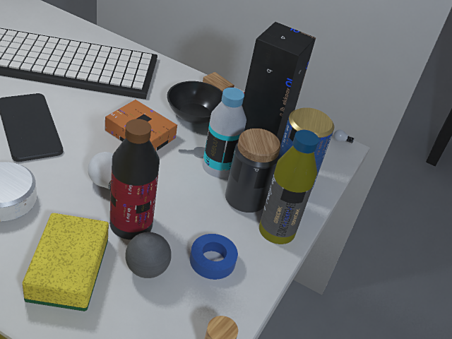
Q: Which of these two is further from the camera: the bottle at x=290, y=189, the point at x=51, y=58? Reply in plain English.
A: the point at x=51, y=58
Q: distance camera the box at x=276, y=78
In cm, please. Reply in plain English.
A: Maybe 85.3 centimetres.
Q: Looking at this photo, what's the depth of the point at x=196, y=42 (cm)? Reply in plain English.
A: About 152.4 centimetres from the camera.
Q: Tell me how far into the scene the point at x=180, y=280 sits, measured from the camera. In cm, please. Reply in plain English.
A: Its depth is about 74.2 centimetres.
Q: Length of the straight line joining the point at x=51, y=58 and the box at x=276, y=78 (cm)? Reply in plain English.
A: The distance is about 42.0 centimetres.
